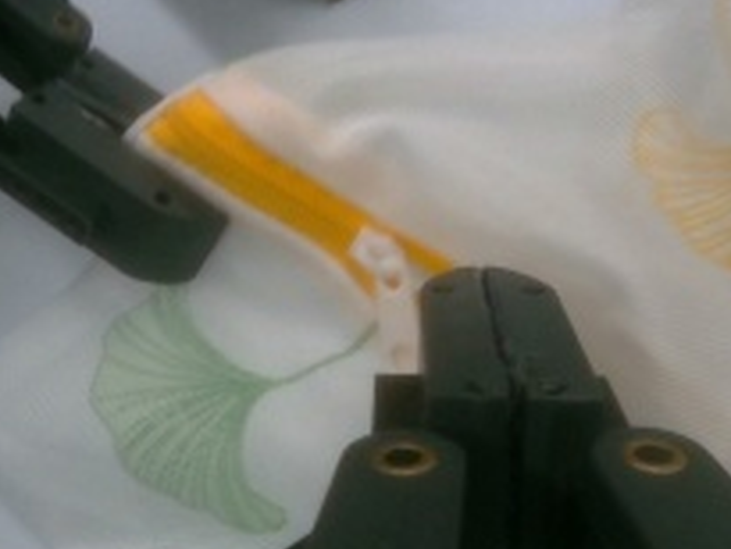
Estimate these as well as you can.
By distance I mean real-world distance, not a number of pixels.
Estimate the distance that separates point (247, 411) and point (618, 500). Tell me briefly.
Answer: Straight-line distance, point (247, 411) to point (618, 500): 11.6 centimetres.
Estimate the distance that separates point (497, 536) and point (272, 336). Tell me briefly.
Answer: Straight-line distance, point (497, 536) to point (272, 336): 10.6 centimetres.
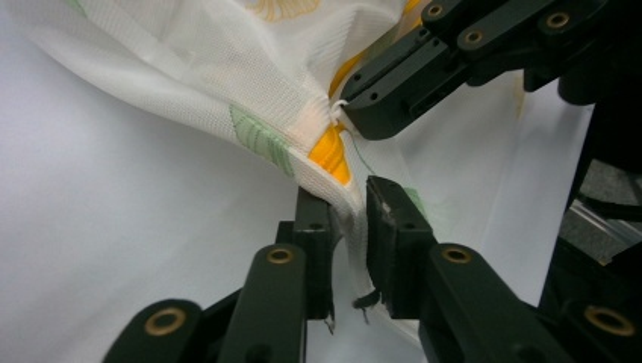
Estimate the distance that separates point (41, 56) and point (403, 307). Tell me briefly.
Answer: Straight-line distance, point (41, 56) to point (403, 307): 18.7 centimetres.
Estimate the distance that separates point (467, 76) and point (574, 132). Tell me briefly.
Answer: Straight-line distance, point (467, 76) to point (574, 132): 15.1 centimetres.
